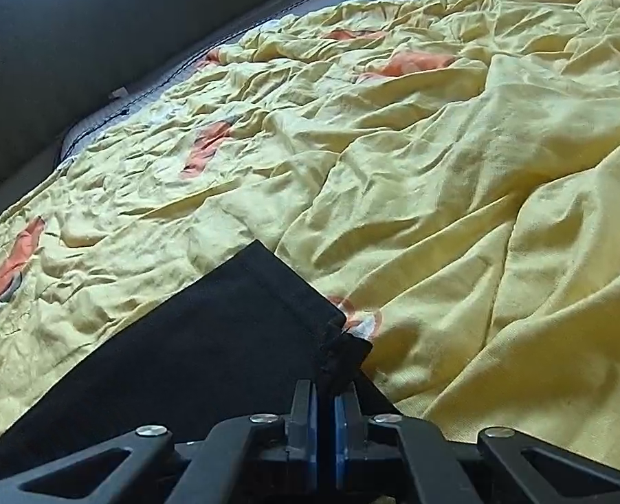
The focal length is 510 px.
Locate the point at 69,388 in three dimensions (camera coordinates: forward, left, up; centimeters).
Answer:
(23.2, 12.1, -6.8)

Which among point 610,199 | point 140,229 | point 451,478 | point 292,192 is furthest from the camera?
point 140,229

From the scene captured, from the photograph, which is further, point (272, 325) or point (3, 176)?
point (3, 176)

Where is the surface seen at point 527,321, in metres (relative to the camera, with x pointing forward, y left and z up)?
(0.144, -0.065, -0.021)

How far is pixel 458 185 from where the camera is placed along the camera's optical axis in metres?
0.219

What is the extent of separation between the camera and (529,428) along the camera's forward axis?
129mm

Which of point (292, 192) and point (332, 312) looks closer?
point (332, 312)

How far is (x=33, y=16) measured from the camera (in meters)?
1.213

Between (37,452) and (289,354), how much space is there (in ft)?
0.410

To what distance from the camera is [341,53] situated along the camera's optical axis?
506 mm

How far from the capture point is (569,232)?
16.9 cm

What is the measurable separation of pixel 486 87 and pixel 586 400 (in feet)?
0.666

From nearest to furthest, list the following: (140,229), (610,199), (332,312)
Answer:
(610,199) → (332,312) → (140,229)

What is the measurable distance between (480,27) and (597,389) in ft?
1.296

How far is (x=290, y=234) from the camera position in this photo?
262 mm

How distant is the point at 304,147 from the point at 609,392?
0.815 ft

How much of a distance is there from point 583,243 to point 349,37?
0.461 metres

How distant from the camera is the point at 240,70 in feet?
1.887

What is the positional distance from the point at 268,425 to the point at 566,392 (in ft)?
0.287

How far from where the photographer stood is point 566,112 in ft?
0.687

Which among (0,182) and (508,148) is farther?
(0,182)

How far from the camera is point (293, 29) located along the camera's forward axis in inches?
26.98

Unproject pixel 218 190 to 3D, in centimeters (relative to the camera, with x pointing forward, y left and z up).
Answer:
(36.1, 6.5, 4.4)
